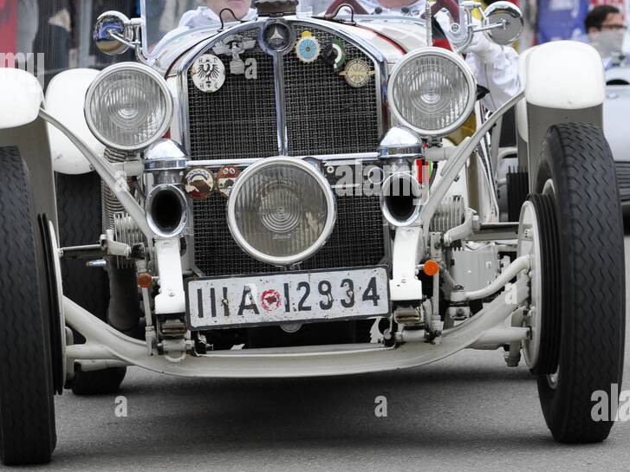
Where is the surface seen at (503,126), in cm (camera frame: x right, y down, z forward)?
(87, -51, 935)

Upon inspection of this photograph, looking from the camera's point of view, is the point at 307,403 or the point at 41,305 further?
the point at 307,403

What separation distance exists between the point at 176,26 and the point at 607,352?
2510mm

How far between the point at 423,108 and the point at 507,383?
5.71 ft

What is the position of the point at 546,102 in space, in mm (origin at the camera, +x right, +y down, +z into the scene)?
(826, -477, 7169)

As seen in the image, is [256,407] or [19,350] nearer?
[19,350]

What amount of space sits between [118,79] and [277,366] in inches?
42.6

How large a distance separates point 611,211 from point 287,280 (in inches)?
41.5

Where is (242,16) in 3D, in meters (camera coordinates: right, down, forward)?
(-0.28, -0.84, 7.73)

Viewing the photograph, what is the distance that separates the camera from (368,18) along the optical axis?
7.84 m

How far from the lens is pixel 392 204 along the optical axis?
6.68m

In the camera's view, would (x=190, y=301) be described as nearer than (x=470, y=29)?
Yes

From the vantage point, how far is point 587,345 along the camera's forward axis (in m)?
6.19

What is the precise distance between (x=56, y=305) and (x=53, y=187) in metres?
1.10

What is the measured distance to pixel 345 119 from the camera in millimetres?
6771

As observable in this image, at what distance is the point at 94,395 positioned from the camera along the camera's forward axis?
323 inches

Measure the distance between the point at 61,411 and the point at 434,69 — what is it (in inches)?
86.3

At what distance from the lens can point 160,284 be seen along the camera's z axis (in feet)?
21.4

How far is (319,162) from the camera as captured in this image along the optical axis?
22.0ft

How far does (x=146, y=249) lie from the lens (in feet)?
22.4

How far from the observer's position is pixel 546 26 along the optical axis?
826 inches
